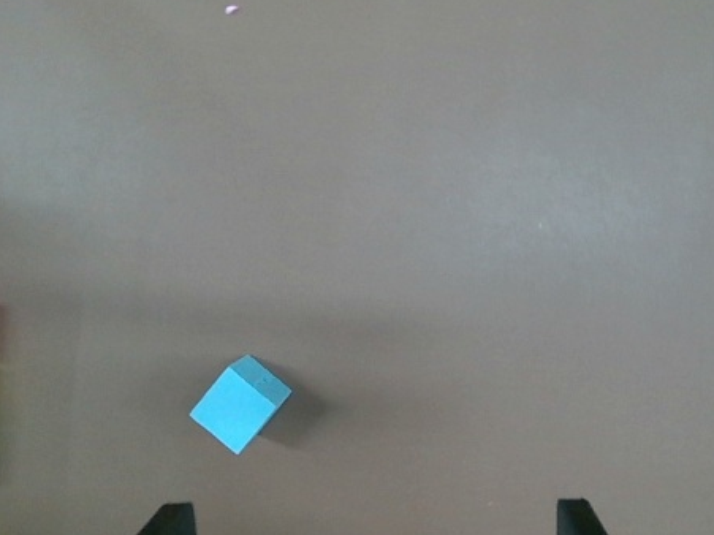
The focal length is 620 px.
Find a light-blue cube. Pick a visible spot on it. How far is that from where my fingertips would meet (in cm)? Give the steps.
Where the fingertips would meet: pixel (378, 508), depth ≈ 16.4 cm
Light-blue cube: pixel (247, 393), depth ≈ 56.1 cm
Forward = object depth - fingertip depth = 56.1 - 16.4 = 39.7 cm
Right of the fingertips ≈ -14.6 cm
Down from the fingertips ≈ 3.9 cm
Distance = sqrt(forward^2 + right^2 + down^2) = sqrt(39.7^2 + (-14.6)^2 + 3.9^2) = 42.5 cm
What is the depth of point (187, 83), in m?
0.603
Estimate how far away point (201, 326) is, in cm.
62.0
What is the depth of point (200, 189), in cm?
61.0
